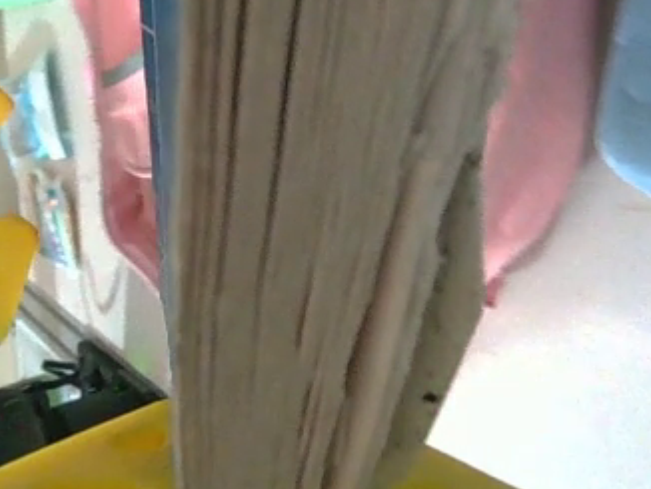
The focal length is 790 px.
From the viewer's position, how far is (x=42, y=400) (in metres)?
0.580

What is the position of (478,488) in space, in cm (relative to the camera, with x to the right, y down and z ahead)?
(1.3, 2.2, 7.5)

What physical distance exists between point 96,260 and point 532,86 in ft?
1.528

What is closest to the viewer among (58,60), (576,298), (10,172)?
(576,298)

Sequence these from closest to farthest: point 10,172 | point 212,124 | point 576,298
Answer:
point 212,124 → point 576,298 → point 10,172

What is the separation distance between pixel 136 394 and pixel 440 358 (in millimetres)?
573

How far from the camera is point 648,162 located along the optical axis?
0.737 ft

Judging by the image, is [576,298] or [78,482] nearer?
[78,482]

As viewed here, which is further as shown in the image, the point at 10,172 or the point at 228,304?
the point at 10,172

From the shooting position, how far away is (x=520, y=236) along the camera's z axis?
27.8cm

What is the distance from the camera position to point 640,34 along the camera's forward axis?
0.706ft

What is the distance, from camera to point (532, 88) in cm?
24.9

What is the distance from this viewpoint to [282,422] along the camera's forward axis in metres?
0.059

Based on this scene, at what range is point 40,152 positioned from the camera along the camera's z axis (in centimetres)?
66.6

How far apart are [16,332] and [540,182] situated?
726mm

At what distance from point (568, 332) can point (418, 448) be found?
246 mm

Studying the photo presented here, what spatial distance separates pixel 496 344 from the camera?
0.330 meters

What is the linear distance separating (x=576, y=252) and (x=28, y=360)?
693mm

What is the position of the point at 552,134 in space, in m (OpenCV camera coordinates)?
(0.072, -0.036, 0.259)

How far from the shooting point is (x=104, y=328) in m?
0.647

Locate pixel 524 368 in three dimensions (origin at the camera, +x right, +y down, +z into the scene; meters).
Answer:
(0.076, 0.047, 0.322)

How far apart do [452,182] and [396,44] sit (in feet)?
0.039

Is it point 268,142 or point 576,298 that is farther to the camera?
point 576,298
